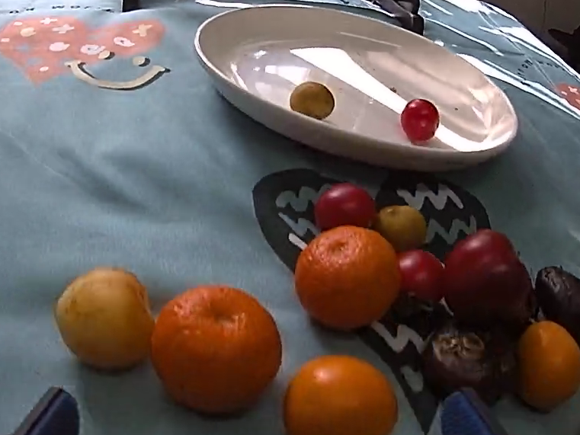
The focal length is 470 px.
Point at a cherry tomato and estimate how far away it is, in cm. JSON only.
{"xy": [344, 203], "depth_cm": 22.5}
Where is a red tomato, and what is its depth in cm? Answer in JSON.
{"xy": [421, 269], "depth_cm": 19.8}
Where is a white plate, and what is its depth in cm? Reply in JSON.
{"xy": [256, 52], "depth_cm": 36.8}
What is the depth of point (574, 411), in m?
0.18
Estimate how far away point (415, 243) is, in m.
0.23
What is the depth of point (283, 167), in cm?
27.1
